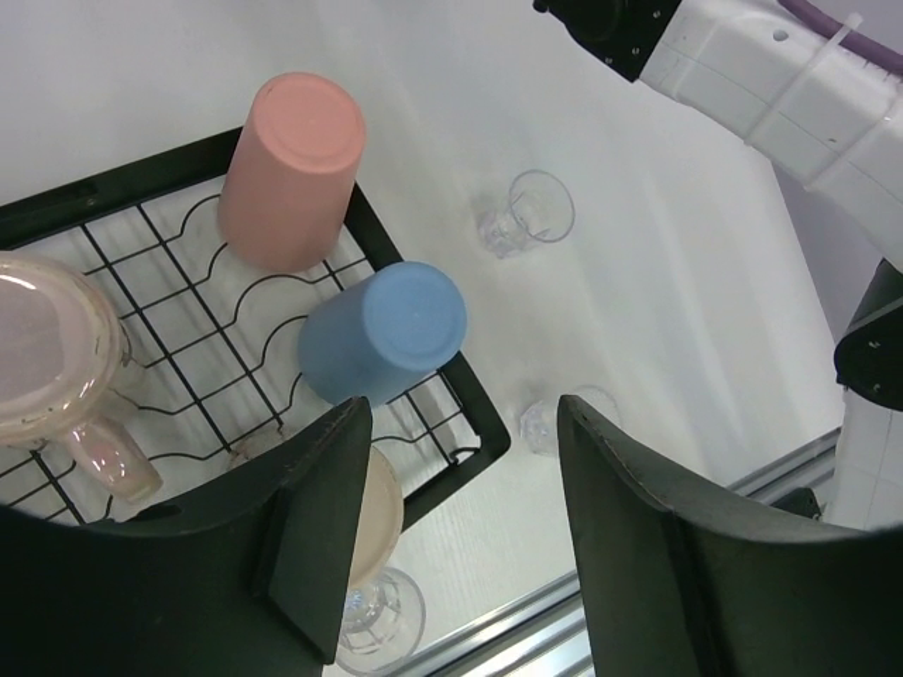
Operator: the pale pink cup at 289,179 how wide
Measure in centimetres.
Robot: roughly 6.7 centimetres
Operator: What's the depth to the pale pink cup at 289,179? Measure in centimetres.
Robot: roughly 29.5 centimetres
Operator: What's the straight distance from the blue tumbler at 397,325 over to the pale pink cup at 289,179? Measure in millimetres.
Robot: roughly 98 millimetres
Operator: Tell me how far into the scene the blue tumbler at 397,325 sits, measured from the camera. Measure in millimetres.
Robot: roughly 289 millimetres
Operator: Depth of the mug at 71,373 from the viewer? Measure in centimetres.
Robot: roughly 23.7 centimetres
